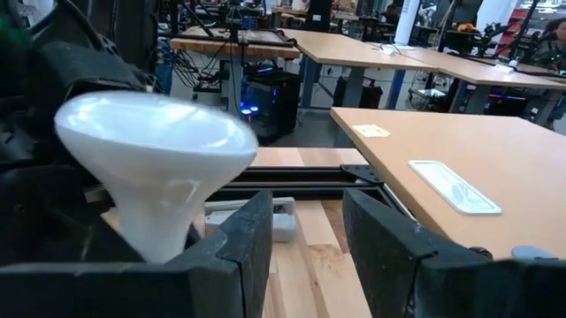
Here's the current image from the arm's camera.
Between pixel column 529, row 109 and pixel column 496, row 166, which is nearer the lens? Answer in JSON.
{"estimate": "pixel column 496, row 166"}

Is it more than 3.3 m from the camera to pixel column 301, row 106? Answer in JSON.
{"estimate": false}

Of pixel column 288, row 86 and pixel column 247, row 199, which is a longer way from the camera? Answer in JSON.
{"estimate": "pixel column 288, row 86"}

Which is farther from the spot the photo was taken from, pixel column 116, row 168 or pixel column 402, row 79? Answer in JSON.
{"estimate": "pixel column 402, row 79"}

